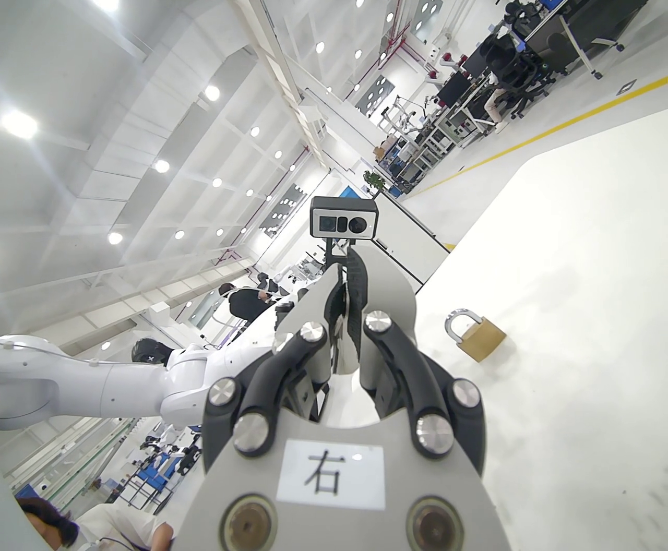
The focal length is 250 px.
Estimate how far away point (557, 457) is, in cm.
15.8
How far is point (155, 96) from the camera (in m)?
2.968
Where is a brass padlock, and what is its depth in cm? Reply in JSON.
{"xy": [481, 339], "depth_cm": 27.1}
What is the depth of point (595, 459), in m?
0.138
